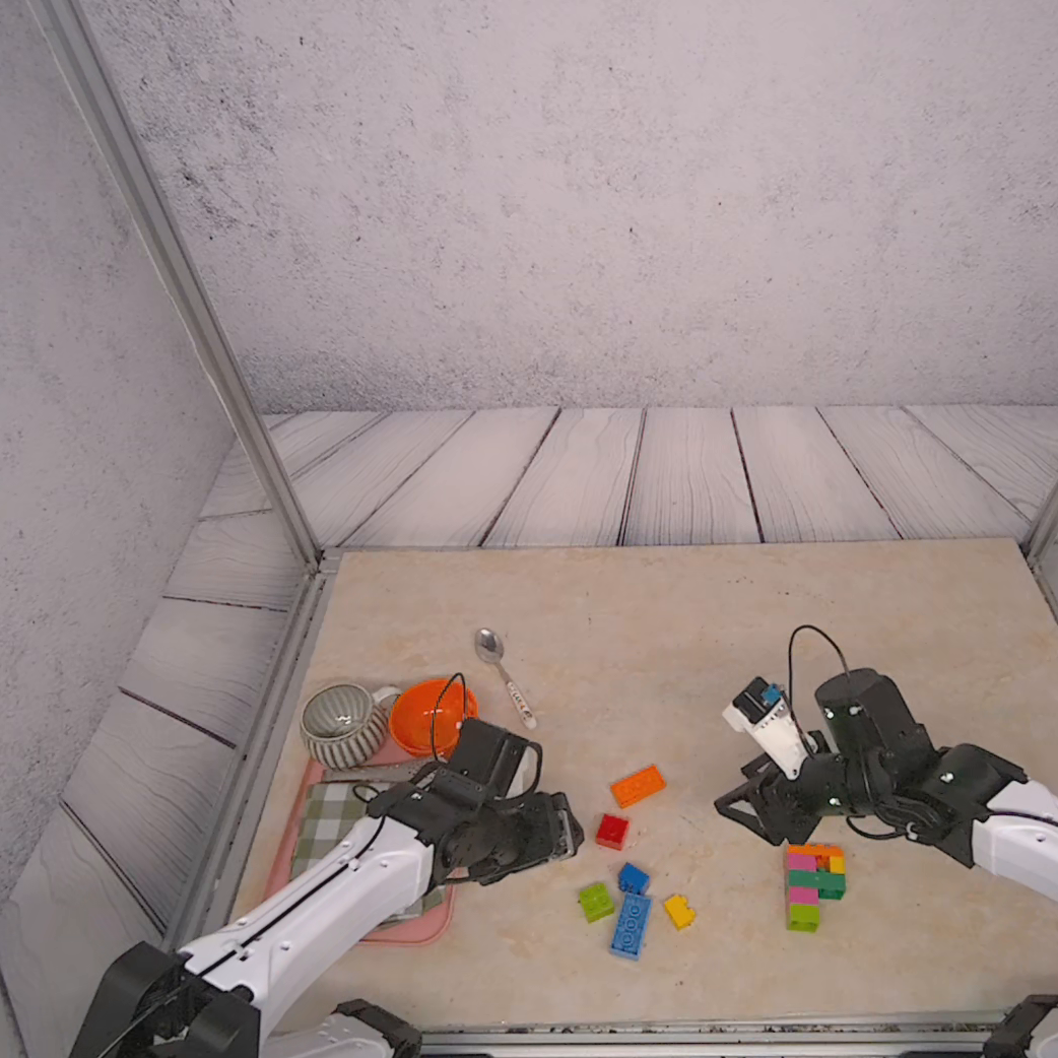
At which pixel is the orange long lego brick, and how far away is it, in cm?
(648, 782), 96.8 cm
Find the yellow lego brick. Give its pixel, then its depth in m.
(681, 916), 0.856 m
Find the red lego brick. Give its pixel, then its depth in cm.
(612, 831), 91.3 cm
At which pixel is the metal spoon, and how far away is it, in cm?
(488, 642), 109.5 cm
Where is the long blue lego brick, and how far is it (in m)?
(634, 915), 0.847 m
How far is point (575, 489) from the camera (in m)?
1.193
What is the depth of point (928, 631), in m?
1.130
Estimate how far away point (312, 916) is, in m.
0.494
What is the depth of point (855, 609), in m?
1.166
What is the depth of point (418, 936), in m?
0.846
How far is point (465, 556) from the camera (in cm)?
125.1
